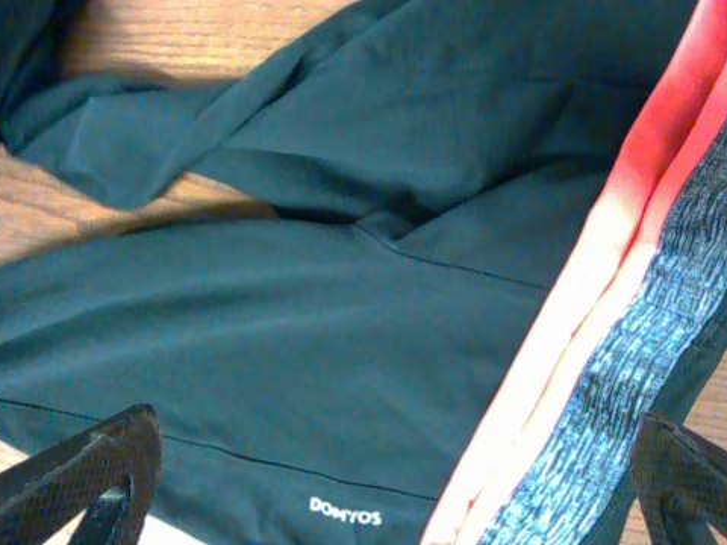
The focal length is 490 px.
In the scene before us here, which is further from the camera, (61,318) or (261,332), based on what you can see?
(61,318)

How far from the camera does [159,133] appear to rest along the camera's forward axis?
0.949 ft

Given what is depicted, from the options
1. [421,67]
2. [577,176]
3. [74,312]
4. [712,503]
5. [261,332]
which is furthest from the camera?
[74,312]

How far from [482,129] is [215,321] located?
17.5 cm

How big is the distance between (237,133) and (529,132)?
0.155m

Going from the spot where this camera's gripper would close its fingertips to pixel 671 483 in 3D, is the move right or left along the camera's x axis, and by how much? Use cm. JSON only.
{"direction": "right", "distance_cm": 4.4}

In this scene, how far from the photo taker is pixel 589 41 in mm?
220

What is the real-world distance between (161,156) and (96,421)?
6.37 inches

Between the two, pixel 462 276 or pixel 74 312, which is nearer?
pixel 462 276

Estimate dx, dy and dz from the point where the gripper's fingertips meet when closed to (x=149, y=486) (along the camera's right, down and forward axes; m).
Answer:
(-0.046, 0.006, 0.000)

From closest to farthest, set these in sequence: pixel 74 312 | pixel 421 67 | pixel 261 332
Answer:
pixel 421 67
pixel 261 332
pixel 74 312

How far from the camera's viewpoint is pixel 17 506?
0.212 ft

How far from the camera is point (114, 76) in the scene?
11.76 inches

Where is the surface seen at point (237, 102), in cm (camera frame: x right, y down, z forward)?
(-6.9, -9.4, 27.4)

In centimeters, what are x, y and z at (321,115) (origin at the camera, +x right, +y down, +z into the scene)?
(-2.1, -8.2, 25.9)

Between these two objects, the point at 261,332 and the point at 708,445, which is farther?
the point at 261,332

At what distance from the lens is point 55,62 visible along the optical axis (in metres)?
0.312

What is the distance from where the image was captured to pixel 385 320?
0.249m

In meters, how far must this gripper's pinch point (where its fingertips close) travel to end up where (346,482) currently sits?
0.177

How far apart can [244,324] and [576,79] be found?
20.9 centimetres

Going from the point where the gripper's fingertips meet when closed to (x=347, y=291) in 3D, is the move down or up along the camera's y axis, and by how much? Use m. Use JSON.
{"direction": "up", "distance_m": 0.025}

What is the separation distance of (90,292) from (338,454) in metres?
0.178

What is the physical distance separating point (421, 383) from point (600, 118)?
0.152m

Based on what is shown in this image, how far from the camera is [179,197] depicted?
28.7 centimetres

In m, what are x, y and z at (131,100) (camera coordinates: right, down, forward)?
(-0.135, -0.101, 0.295)

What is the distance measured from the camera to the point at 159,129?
289 millimetres

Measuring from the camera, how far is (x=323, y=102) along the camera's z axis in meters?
0.259
